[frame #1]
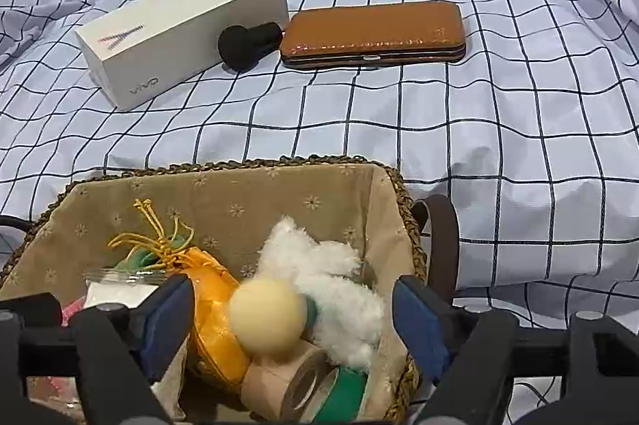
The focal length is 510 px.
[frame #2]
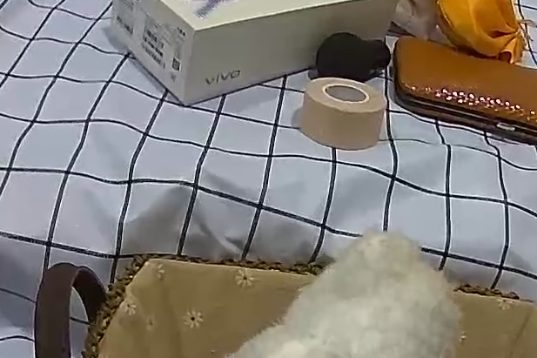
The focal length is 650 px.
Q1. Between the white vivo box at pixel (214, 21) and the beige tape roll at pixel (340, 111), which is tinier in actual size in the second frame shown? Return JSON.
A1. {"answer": "beige tape roll"}

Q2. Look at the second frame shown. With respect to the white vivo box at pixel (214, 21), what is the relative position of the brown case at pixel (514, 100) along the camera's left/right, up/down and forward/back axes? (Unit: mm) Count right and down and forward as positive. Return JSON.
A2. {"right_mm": 198, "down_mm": 26, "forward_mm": 78}

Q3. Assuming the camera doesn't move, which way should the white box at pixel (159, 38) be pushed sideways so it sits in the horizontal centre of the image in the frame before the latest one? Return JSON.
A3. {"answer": "right"}

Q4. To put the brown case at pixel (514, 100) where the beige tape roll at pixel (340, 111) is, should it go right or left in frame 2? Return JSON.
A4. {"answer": "left"}

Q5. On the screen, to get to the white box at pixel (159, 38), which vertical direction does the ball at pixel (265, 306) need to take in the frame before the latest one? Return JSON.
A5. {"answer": "up"}

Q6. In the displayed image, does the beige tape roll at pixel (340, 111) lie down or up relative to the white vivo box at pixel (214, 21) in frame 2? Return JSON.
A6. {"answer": "down"}

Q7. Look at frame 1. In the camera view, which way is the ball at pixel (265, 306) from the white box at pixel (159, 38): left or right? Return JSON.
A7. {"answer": "right"}

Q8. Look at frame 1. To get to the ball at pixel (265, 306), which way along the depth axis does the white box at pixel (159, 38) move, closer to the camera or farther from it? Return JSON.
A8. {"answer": "closer"}

